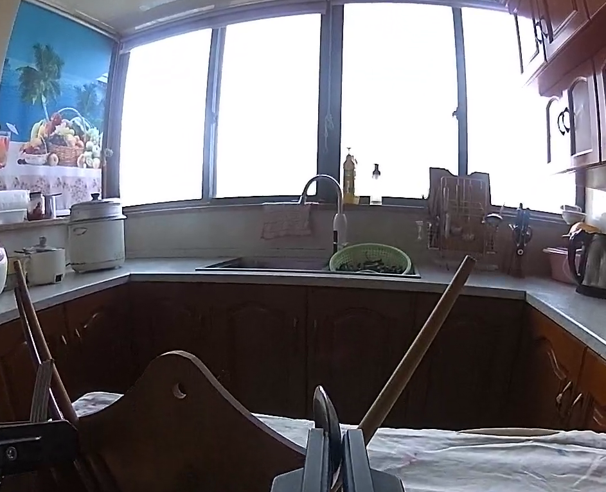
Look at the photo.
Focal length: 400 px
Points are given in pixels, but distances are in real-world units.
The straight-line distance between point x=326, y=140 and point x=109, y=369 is 1.5 m.
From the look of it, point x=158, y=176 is 2.2 m from the camera.
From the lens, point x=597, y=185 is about 1.5 m away.
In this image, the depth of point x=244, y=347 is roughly 1.4 m.
